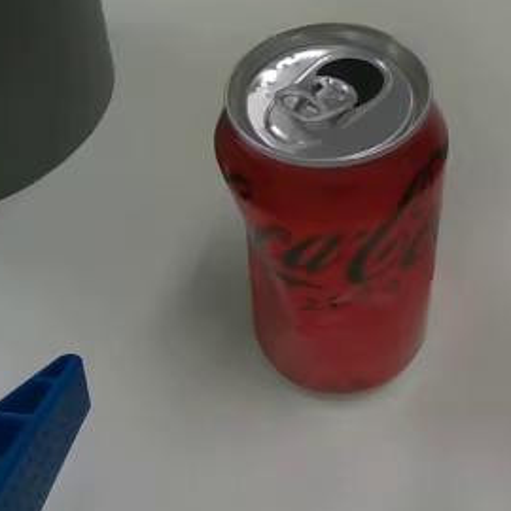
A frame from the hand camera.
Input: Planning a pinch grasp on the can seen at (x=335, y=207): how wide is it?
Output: About 0.055 m.
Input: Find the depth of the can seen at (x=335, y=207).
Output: About 0.186 m.
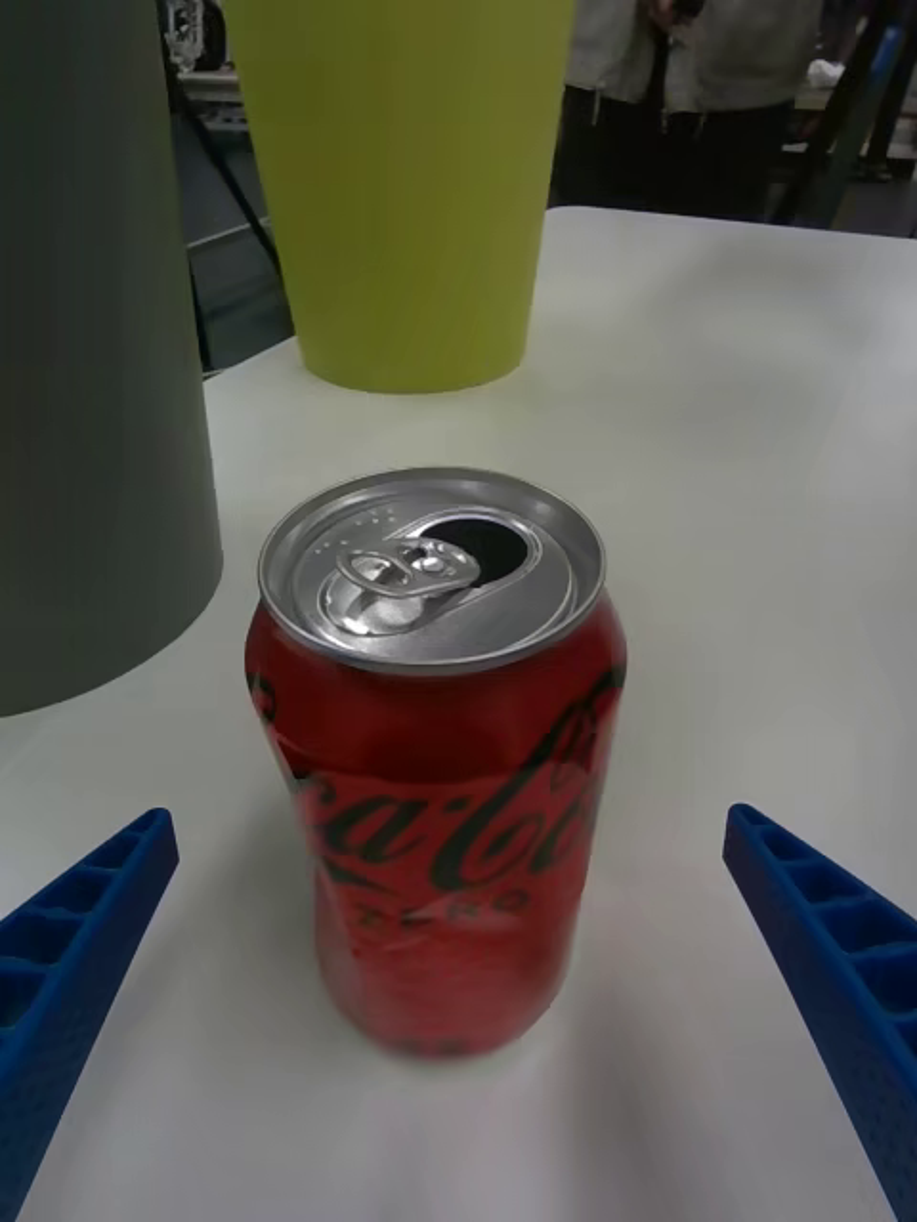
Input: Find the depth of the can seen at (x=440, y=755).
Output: About 0.106 m.
